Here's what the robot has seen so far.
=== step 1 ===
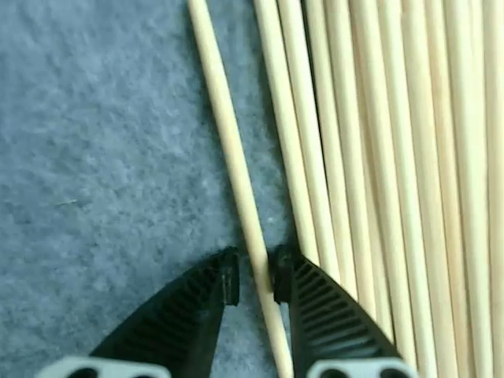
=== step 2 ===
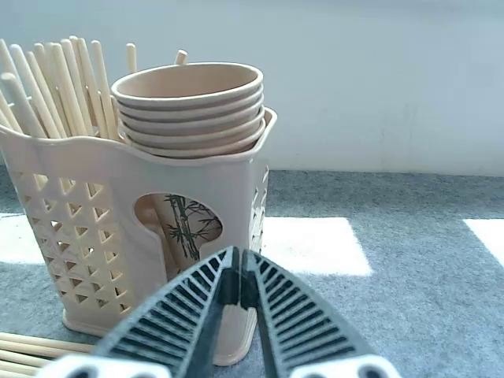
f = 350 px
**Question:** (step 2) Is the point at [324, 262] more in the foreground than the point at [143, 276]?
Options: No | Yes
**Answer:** No

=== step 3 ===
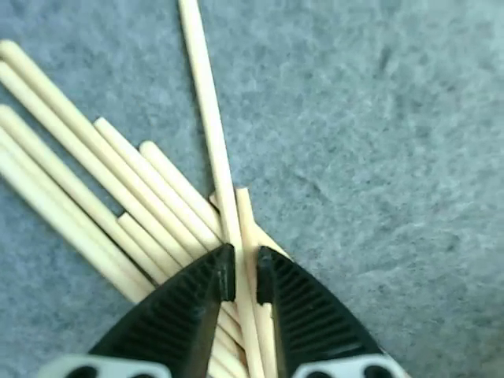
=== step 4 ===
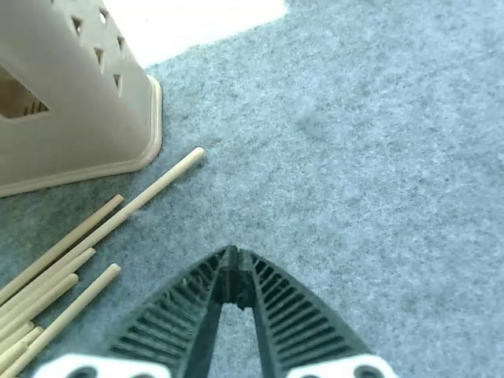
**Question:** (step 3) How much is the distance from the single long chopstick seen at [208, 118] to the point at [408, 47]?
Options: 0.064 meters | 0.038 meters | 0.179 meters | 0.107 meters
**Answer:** 0.064 meters

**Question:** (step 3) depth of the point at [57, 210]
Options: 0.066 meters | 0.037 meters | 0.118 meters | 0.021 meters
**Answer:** 0.118 meters

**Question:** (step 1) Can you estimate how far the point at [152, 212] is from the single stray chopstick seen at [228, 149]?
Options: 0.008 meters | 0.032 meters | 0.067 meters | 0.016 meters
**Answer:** 0.032 meters

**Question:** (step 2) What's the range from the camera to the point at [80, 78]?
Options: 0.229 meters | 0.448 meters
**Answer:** 0.229 meters

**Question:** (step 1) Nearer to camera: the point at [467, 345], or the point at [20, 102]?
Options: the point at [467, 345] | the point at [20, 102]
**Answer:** the point at [20, 102]

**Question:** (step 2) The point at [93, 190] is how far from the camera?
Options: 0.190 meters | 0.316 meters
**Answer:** 0.190 meters

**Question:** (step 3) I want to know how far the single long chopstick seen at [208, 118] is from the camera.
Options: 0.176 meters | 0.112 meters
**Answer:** 0.112 meters

